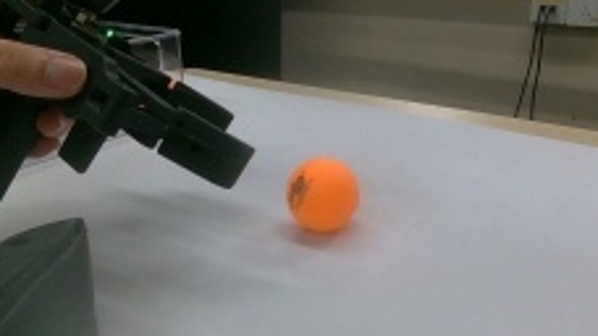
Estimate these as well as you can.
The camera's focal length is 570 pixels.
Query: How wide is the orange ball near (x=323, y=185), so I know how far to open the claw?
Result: Around 3.7cm.
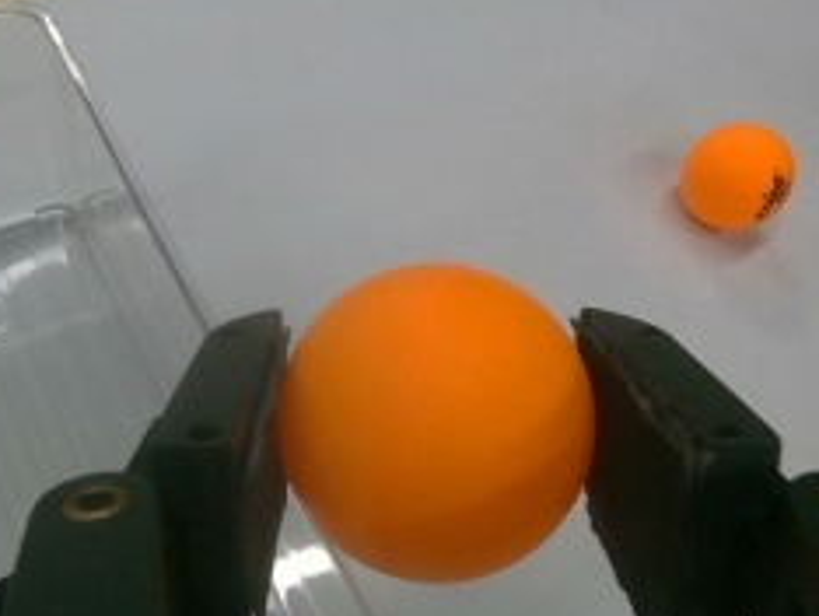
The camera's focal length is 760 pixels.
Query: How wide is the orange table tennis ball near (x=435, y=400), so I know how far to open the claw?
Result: Around 3.4cm.
